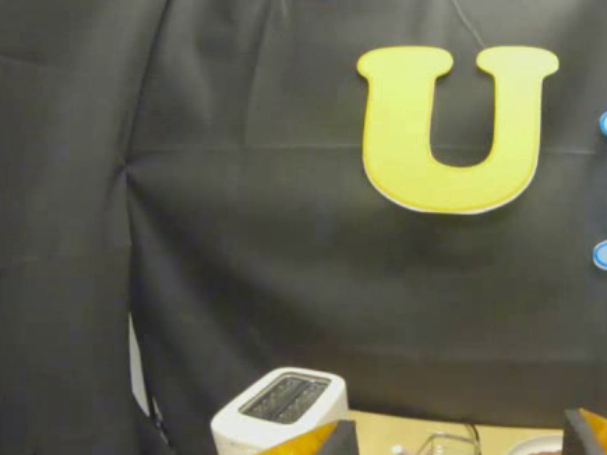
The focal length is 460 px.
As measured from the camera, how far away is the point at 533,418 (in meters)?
0.72

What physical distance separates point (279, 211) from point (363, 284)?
22.8cm

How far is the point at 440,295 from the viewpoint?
2.525ft

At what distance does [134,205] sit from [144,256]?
0.424 feet

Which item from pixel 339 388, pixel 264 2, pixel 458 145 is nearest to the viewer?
pixel 339 388

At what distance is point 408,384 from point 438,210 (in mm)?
396

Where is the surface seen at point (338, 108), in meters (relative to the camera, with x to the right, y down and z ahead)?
(0.057, -0.255, 0.820)

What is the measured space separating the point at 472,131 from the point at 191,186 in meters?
0.59

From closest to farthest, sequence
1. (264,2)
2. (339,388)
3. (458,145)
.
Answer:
(339,388) < (458,145) < (264,2)

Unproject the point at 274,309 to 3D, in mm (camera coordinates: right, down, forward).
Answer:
(-66, 187, 906)

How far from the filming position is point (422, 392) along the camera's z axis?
2.646 ft

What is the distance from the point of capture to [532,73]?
664mm

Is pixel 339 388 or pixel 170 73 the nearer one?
pixel 339 388

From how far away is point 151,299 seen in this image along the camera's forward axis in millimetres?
1017

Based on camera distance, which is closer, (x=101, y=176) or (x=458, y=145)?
(x=458, y=145)

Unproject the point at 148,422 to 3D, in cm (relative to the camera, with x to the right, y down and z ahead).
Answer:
(-44.5, 54.8, 101.6)

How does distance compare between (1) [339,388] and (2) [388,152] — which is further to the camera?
(2) [388,152]

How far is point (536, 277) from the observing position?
0.70 metres

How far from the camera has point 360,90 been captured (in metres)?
0.80

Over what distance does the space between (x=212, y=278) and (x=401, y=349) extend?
432mm

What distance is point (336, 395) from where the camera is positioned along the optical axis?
0.64 metres

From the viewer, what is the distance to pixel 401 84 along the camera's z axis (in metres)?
0.76

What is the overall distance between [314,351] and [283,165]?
42.2 cm
